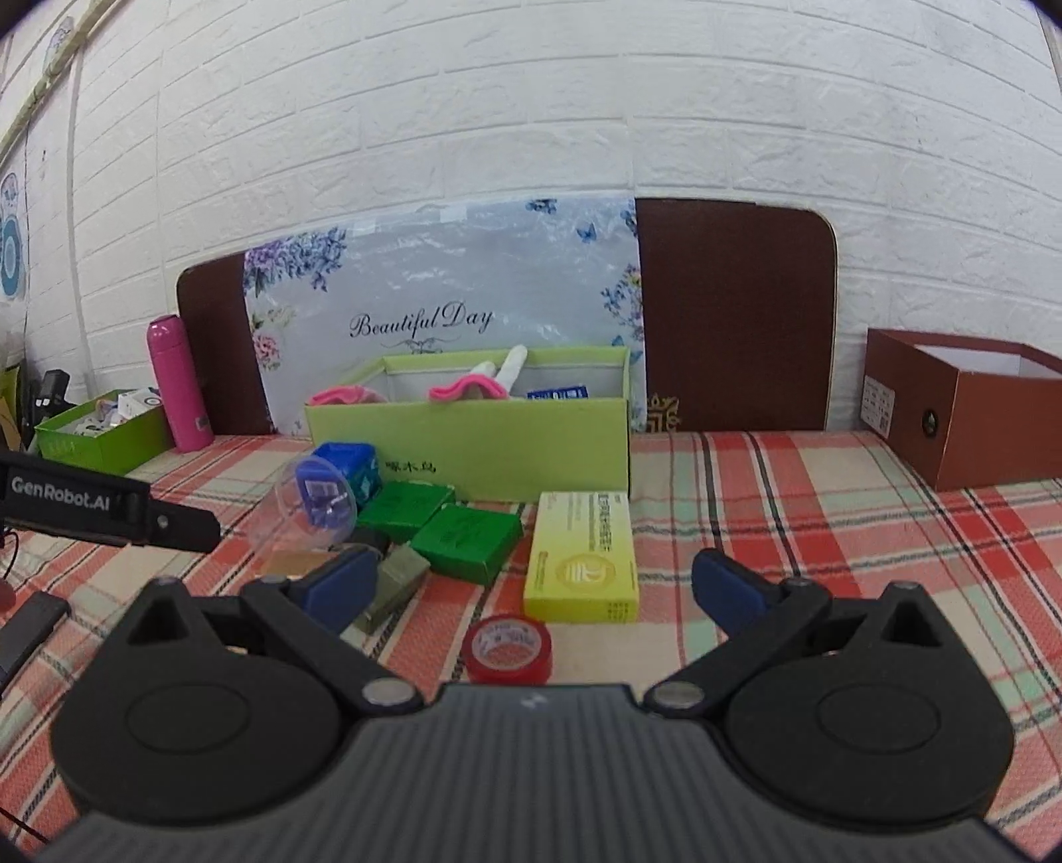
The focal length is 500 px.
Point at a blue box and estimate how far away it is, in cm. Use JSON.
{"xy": [346, 465], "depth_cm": 37.0}
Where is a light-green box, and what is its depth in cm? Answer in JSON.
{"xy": [465, 444], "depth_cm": 38.8}
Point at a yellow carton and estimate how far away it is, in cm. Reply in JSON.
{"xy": [583, 555], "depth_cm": 30.5}
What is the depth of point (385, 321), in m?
0.535
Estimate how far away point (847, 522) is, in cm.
32.3
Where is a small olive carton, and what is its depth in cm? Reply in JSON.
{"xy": [391, 584], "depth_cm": 28.4}
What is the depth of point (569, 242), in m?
0.472
